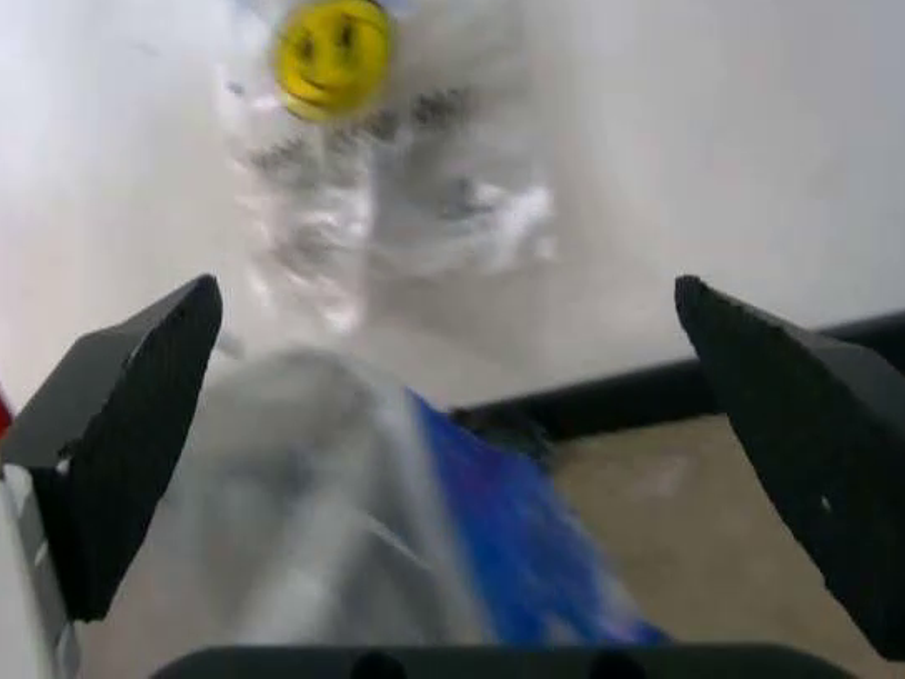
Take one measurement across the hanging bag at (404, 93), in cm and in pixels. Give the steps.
True size ~ 28.7 cm
Edges: (222, 109), (531, 83)
Size in pixels = sqrt((531 - 222)**2 + (109 - 83)**2) = 310 px
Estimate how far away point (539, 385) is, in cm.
57.1
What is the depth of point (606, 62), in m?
0.438
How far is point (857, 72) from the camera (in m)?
0.392
